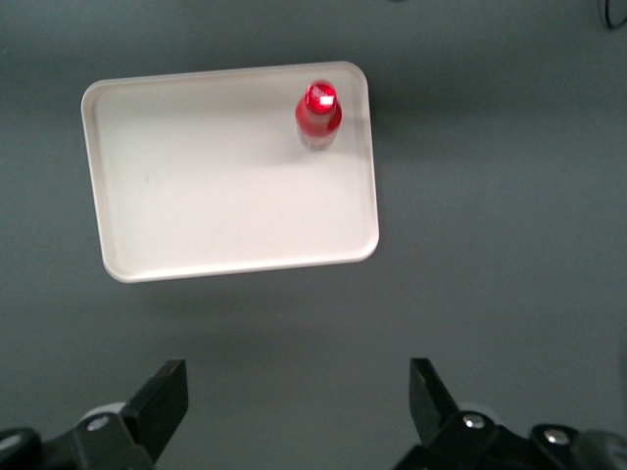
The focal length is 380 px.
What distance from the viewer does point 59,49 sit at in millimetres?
477

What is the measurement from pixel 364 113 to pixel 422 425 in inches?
17.49

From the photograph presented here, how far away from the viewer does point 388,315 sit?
0.536 meters

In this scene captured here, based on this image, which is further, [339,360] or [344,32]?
[339,360]

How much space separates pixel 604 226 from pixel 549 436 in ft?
1.908

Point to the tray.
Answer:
(195, 185)

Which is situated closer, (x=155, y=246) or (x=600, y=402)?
(x=155, y=246)

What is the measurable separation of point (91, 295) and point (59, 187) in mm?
149

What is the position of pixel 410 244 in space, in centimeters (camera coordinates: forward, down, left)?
(52.7, 1.2, -13.0)

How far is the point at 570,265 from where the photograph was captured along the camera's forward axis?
543 millimetres

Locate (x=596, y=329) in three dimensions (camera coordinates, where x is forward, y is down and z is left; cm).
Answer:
(55.6, 14.0, -41.4)

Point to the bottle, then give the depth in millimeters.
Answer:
(319, 112), 352 millimeters

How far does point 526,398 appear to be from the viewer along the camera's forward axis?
0.560 meters

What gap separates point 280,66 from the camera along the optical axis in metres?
0.489

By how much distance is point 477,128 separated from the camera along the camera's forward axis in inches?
20.29

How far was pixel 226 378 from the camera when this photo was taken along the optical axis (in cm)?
53.1

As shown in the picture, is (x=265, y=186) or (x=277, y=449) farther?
(x=277, y=449)

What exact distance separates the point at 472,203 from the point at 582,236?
173 millimetres

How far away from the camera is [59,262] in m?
0.502
